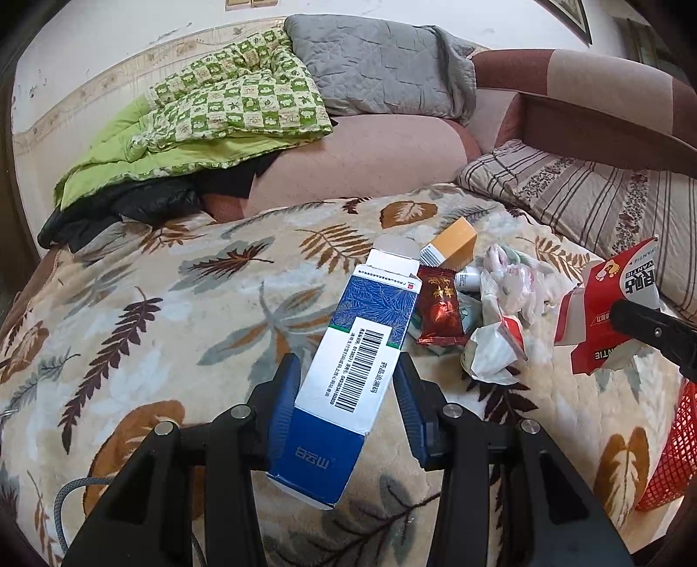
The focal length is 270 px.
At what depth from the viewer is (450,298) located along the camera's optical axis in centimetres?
21.2

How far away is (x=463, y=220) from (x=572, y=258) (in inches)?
11.47

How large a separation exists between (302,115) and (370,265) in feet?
1.68

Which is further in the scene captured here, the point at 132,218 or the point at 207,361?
the point at 132,218

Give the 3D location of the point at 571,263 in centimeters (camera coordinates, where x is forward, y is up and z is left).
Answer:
(32.9, 4.5, -37.3)

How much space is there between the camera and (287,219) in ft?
1.57

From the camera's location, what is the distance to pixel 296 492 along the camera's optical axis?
88 millimetres

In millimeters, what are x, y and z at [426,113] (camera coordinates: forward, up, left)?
(689, 561, -250)

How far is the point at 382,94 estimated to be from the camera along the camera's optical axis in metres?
0.61

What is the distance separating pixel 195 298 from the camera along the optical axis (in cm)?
28.8

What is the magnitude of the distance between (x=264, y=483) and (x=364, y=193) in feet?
1.97

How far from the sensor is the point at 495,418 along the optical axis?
159 millimetres

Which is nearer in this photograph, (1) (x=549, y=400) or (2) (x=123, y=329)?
(1) (x=549, y=400)

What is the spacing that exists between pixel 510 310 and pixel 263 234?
0.38 metres

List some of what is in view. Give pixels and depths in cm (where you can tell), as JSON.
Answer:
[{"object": "orange box", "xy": [453, 244], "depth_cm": 24.4}, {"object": "dark red candy wrapper", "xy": [440, 305], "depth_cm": 21.0}, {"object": "bed", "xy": [183, 314], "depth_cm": 26.3}, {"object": "red mesh basket", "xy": [671, 454]}]

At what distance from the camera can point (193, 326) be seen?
247 mm

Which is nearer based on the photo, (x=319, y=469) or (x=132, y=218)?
(x=319, y=469)

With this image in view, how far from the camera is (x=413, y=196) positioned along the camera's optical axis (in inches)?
23.32
